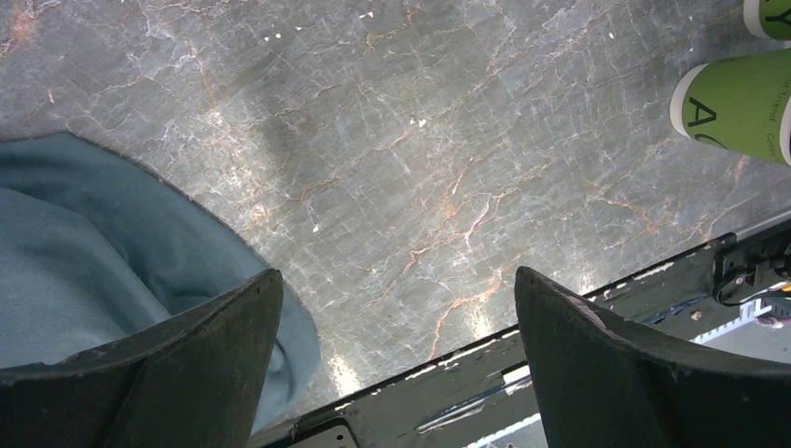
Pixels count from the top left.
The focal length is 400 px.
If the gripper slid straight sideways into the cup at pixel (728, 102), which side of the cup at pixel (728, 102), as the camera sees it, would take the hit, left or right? Left
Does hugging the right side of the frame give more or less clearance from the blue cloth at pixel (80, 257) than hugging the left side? More
